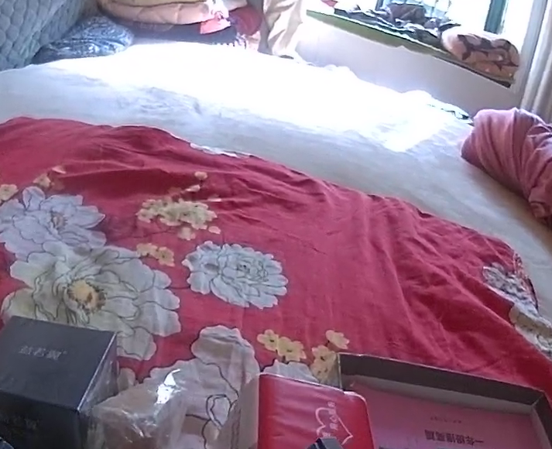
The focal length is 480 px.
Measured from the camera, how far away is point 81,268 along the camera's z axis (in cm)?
42.0

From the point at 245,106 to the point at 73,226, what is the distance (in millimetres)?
648

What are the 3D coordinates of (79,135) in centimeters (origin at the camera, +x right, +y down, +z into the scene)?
(-27.9, -14.0, 65.4)

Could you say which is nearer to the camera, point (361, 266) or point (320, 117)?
point (361, 266)

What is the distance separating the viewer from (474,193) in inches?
37.75

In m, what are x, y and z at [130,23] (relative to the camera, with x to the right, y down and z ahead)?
(-0.524, -0.820, 1.730)

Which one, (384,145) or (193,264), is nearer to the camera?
(193,264)

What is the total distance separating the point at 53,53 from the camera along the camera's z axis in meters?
1.238

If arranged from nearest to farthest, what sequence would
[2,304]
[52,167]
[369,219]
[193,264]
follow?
[2,304] < [193,264] < [52,167] < [369,219]

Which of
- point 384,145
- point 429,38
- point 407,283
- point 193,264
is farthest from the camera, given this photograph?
point 429,38

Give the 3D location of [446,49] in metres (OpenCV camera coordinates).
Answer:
(1.131, -1.147, 2.813)

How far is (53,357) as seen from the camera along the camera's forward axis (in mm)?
243

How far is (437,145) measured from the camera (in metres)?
1.223

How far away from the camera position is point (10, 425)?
0.702 feet

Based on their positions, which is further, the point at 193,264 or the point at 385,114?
the point at 385,114

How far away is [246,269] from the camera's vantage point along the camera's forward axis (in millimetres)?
484

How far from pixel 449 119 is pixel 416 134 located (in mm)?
532

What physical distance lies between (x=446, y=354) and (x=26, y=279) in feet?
1.311

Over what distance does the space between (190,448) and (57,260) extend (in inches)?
9.40

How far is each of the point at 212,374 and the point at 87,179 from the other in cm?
34.1

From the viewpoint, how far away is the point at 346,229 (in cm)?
61.9

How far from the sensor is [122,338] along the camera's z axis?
348 mm

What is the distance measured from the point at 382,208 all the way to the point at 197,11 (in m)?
1.425
